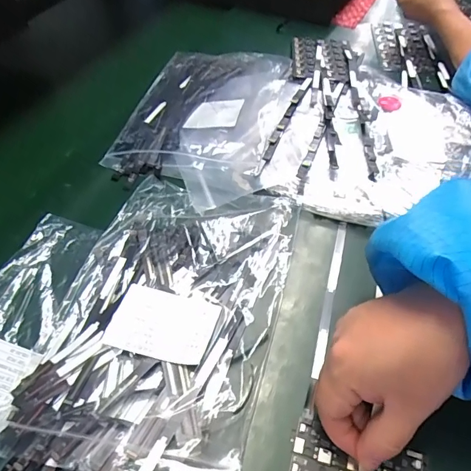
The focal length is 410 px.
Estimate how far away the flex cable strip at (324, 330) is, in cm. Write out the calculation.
Edge pixels: (343, 222), (309, 414)
Real size ≈ 14.5 cm
Size in the image = sqrt((343 - 309)^2 + (414 - 222)^2) = 195 px
Depth = focal length * real size / size in the image = 410 * 14.5 / 195 = 30.5 cm
